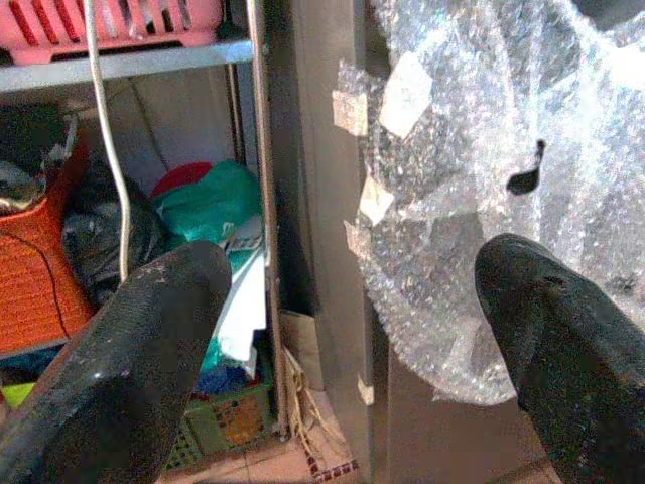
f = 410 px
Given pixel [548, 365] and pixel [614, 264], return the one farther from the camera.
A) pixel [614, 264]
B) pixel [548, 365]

A)

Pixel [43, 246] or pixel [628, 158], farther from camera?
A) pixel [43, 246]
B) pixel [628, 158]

A)

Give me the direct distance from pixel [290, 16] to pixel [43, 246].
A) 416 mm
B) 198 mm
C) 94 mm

A)

